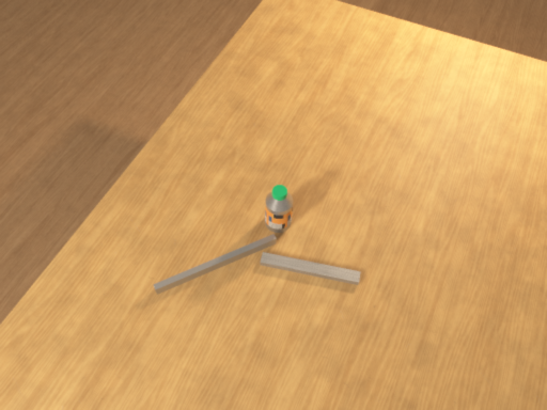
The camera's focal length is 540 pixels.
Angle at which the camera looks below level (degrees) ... 55
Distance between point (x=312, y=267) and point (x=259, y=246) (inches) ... 5
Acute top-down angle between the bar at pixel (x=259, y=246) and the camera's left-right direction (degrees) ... 27
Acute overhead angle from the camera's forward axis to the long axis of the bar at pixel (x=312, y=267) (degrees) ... 79
